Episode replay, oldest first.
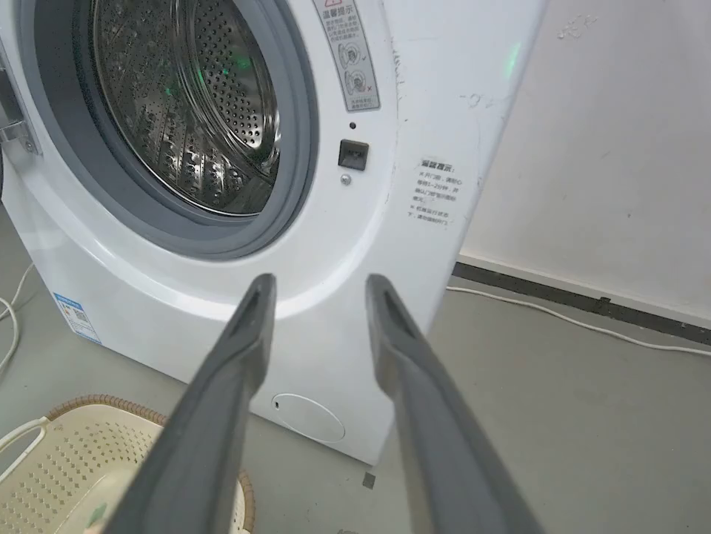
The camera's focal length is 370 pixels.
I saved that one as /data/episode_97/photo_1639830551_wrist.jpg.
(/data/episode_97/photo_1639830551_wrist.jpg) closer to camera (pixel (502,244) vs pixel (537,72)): Pixel (537,72).
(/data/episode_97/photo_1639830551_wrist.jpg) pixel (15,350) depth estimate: 62.4 cm.
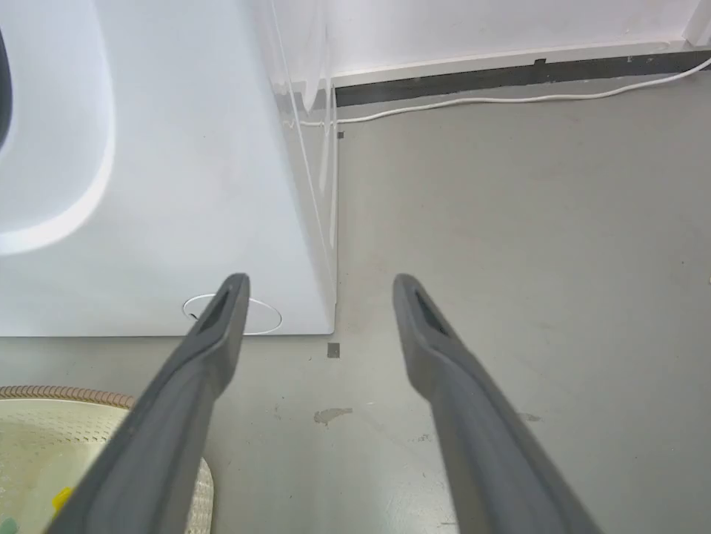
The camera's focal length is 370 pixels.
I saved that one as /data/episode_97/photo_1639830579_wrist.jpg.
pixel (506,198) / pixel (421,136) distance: 20.1 cm.
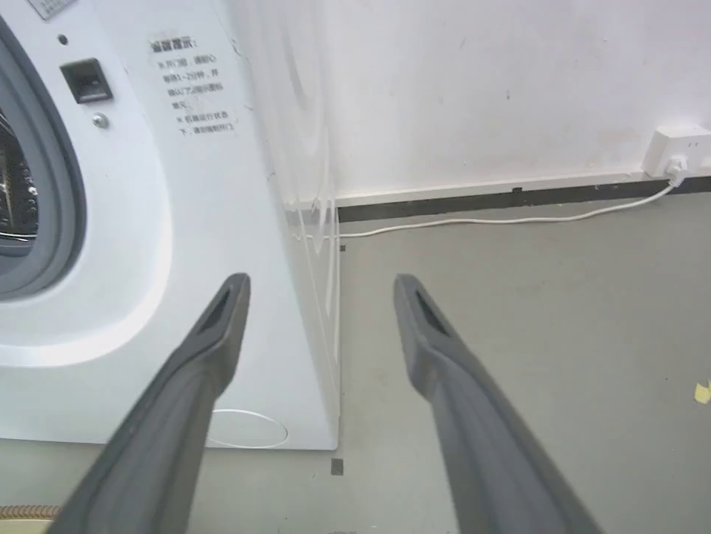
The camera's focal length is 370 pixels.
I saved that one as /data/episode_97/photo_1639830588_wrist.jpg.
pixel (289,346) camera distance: 31.3 cm.
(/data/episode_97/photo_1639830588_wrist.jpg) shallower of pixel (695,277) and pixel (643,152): Pixel (695,277).
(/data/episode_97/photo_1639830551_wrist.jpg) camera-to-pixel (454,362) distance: 75.0 cm.
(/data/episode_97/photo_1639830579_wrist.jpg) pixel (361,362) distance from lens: 47.5 cm.
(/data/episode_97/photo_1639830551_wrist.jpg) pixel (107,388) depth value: 59.9 cm.
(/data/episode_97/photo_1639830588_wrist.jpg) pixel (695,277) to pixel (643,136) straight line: 29.5 cm.
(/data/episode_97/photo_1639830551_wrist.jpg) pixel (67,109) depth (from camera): 37.2 cm.
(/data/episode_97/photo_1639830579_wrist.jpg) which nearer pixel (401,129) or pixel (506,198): Pixel (506,198).
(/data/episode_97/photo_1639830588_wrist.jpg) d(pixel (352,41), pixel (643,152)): 63.6 cm.
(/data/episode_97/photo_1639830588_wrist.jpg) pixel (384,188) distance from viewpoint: 82.6 cm.
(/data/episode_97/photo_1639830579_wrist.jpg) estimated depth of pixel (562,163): 63.0 cm.
